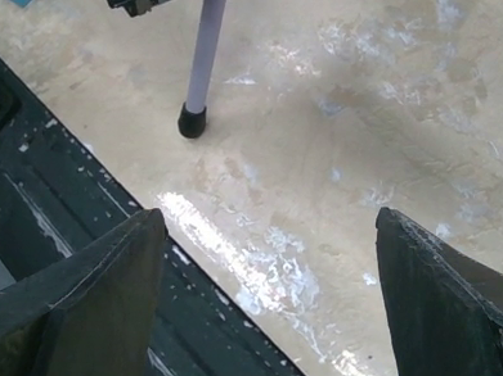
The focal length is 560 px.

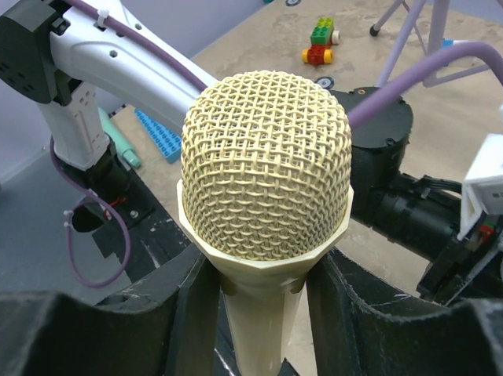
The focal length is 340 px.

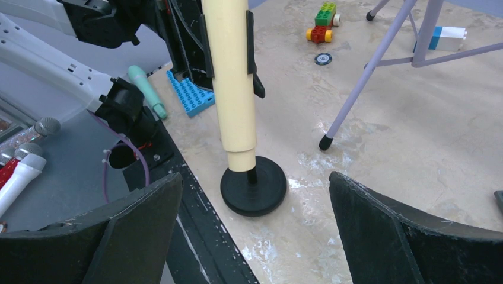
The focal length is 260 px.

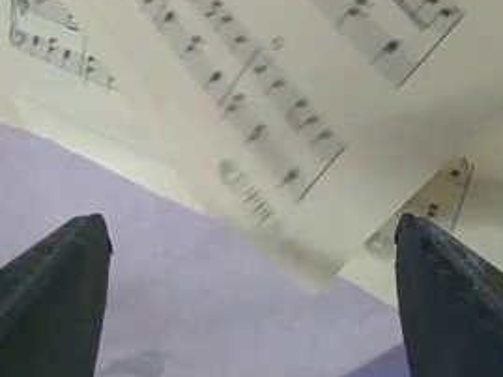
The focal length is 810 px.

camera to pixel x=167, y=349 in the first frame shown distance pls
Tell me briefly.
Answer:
I'd estimate 384 mm.
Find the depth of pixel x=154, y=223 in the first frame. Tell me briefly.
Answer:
Roughly 141 mm.
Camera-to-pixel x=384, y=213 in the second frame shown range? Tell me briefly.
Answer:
Its depth is about 265 mm.
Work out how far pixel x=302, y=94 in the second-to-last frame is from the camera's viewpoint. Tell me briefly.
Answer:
The depth is 557 mm.
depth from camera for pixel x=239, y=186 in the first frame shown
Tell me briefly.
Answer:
About 392 mm from the camera.
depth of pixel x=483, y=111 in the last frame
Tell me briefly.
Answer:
Approximately 204 mm.
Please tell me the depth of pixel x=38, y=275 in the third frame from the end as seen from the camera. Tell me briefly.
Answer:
Depth: 603 mm.
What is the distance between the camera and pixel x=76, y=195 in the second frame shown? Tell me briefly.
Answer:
It's roughly 691 mm from the lens.
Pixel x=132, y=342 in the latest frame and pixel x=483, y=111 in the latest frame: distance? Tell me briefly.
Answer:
168 mm or so.
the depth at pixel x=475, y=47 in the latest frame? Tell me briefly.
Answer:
Close to 200 mm.
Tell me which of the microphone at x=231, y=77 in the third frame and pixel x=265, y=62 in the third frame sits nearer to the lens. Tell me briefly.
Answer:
Looks like the microphone at x=231, y=77 in the third frame.
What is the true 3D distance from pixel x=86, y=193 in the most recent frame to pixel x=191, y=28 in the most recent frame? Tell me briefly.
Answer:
It comes to 82 mm.
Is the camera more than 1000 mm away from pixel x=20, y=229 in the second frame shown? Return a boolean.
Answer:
false
